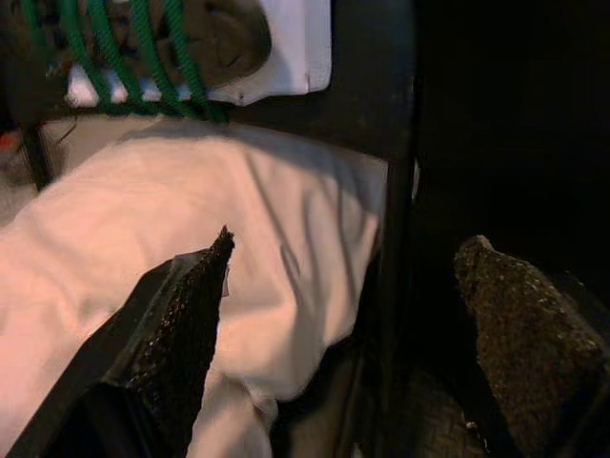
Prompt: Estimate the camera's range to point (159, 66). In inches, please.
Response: Somewhere near 12.6 inches.

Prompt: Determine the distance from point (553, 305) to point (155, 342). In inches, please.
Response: About 2.7 inches apart.

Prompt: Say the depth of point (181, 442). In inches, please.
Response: Its depth is about 3.0 inches.

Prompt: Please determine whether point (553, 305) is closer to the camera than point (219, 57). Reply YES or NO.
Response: YES

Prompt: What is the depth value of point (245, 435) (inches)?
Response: The camera is 10.2 inches from point (245, 435).

